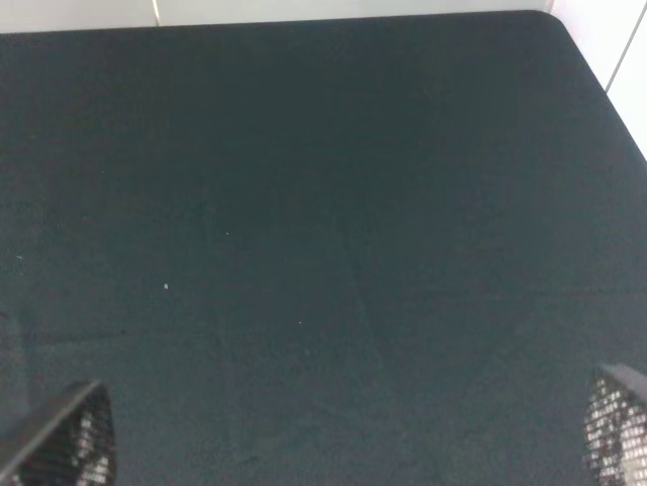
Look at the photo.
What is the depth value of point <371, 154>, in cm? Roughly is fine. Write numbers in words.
Fifty-three centimetres
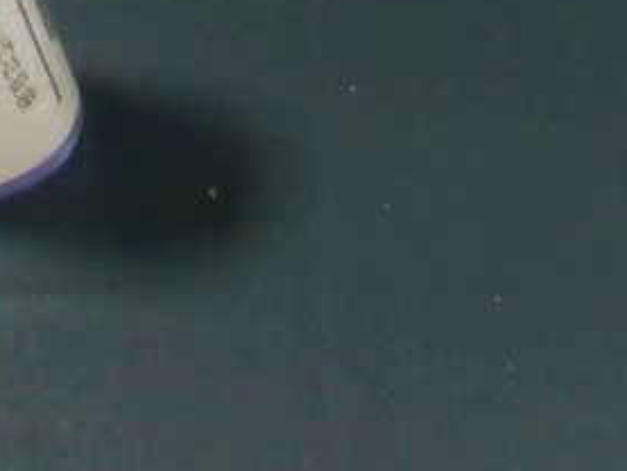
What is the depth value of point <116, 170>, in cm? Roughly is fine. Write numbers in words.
Forty-five centimetres
